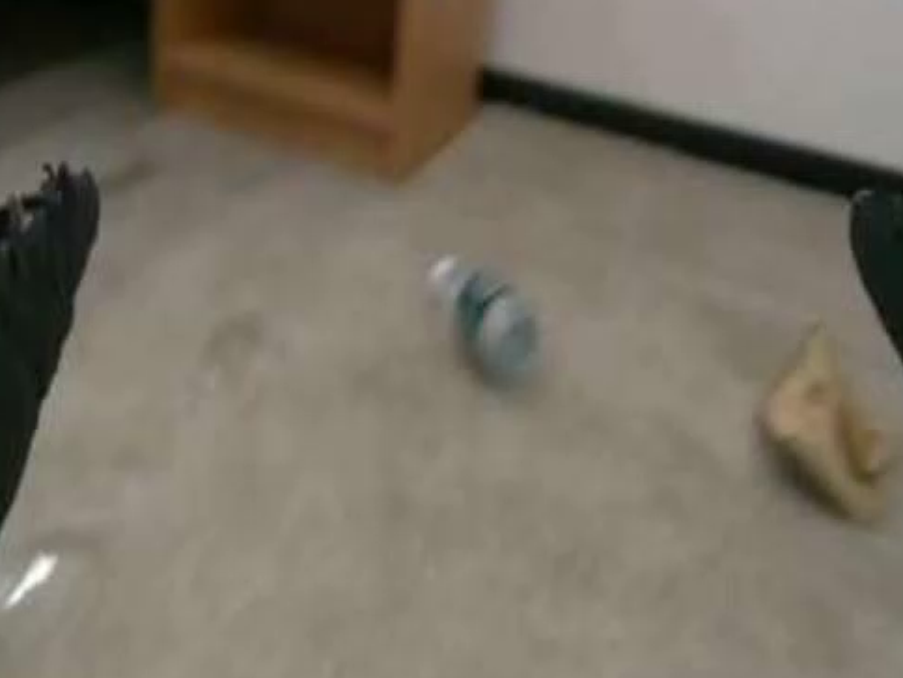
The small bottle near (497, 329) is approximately 6.3 centimetres in width.
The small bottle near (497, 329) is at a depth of 83.4 centimetres.
